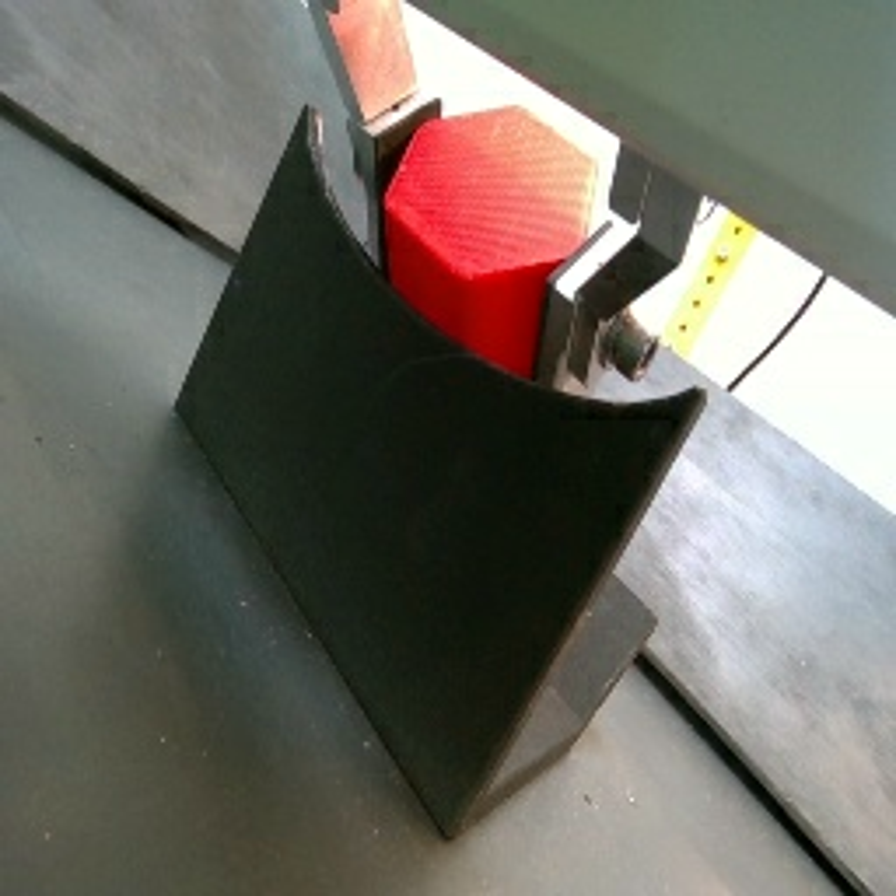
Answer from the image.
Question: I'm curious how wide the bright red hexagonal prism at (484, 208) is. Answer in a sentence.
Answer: I'd put it at 4.1 cm.

